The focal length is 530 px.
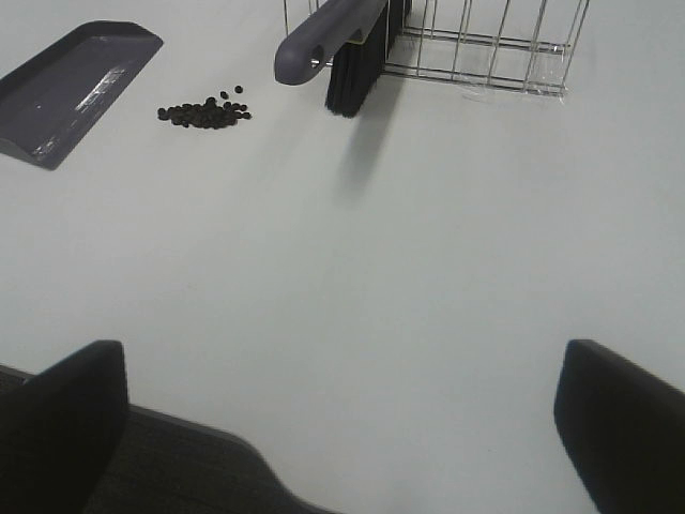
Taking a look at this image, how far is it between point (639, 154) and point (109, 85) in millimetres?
528

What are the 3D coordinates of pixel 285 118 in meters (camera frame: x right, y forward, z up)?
(-0.058, 0.539, 0.121)

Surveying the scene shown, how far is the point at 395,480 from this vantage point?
0.324m

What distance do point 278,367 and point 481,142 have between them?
0.287 metres

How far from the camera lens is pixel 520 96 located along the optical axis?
0.550m

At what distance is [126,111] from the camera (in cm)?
54.5

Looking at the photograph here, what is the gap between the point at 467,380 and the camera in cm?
36.1

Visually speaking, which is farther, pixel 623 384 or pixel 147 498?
pixel 147 498

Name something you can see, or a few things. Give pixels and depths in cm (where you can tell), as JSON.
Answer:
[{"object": "brush", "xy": [343, 43]}, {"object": "beans", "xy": [203, 111], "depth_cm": 54.2}, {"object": "dustpan", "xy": [70, 86], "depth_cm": 56.8}, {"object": "rack", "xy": [482, 43], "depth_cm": 61.0}]

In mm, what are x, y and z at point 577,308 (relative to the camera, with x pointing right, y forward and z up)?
(172, 394, -51)

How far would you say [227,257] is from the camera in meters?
0.429

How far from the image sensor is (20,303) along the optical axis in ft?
1.334

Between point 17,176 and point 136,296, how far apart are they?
0.190m

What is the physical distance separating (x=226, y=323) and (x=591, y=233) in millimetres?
297

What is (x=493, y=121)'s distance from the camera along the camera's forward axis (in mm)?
528

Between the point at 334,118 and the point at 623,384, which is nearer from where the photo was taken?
the point at 623,384

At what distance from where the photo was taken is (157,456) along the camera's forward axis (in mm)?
330

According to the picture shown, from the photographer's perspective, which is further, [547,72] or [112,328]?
[547,72]
